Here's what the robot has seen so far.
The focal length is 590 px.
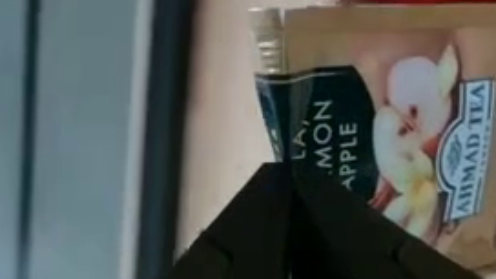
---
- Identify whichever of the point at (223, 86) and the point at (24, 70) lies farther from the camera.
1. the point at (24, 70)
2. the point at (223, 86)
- 1. the point at (24, 70)
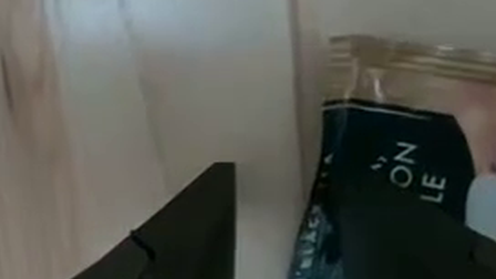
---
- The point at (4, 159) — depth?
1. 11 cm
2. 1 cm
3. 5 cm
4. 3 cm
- 1. 11 cm
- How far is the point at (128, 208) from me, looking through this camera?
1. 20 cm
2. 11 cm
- 2. 11 cm
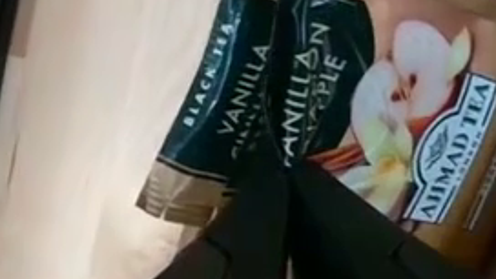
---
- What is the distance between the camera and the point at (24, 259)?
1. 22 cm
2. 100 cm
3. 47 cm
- 1. 22 cm
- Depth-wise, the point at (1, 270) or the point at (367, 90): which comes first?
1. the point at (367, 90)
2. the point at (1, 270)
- 1. the point at (367, 90)
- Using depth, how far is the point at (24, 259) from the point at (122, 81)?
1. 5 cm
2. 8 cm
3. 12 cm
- 2. 8 cm
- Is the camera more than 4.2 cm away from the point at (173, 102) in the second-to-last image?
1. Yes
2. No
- 1. Yes
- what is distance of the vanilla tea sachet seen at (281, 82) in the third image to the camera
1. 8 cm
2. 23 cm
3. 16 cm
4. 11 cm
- 4. 11 cm
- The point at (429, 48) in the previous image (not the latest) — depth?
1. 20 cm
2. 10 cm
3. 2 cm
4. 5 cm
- 2. 10 cm
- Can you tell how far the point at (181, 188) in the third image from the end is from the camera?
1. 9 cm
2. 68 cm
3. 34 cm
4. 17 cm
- 3. 34 cm
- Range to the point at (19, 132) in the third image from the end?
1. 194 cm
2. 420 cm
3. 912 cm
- 1. 194 cm
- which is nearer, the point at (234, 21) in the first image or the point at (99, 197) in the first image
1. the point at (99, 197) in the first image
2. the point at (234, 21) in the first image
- 2. the point at (234, 21) in the first image
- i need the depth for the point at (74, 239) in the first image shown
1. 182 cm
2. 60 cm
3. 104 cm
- 1. 182 cm
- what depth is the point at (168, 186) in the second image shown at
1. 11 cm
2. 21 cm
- 1. 11 cm
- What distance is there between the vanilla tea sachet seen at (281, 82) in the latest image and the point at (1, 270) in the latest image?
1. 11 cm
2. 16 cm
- 2. 16 cm
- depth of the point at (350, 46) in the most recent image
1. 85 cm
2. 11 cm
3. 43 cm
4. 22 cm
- 2. 11 cm
